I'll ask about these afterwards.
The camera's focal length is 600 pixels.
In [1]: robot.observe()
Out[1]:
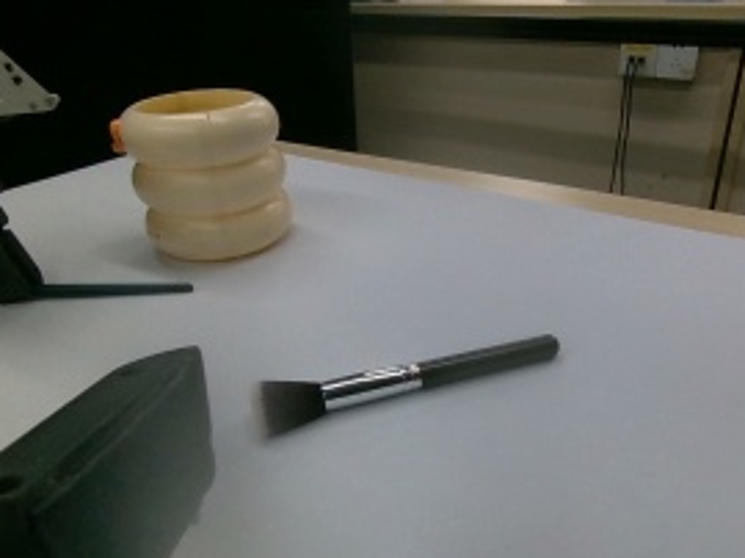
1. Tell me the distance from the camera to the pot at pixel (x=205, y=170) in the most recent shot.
approx. 0.377 metres
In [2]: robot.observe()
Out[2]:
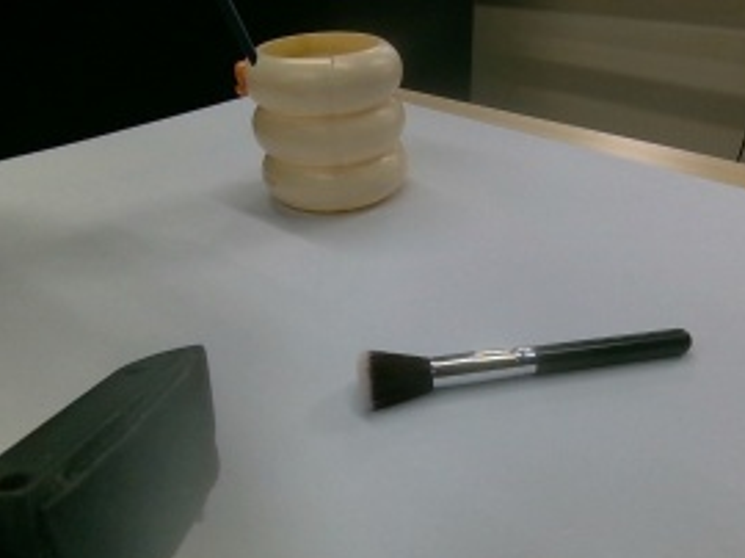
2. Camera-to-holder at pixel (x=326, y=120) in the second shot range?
approx. 0.366 metres
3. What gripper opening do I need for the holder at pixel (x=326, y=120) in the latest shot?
approx. 0.098 metres
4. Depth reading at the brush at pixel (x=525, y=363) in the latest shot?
approx. 0.259 metres
